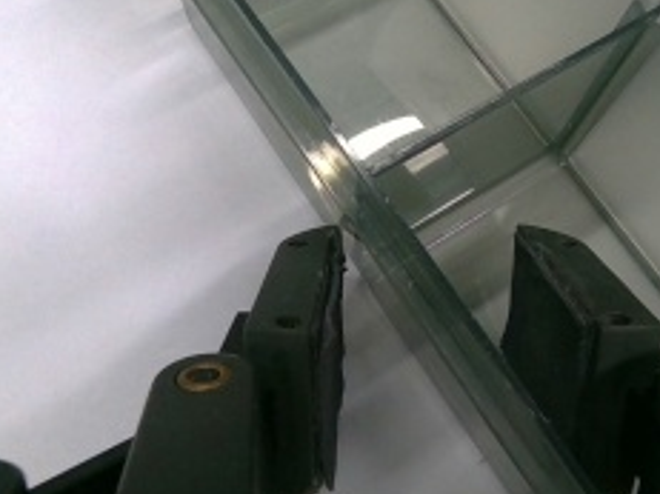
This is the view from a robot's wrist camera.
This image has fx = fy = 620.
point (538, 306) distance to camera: 8.2cm
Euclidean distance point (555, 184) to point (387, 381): 5.0cm
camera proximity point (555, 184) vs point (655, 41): Point (655, 41)
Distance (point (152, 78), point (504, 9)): 6.9cm
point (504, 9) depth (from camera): 11.4cm
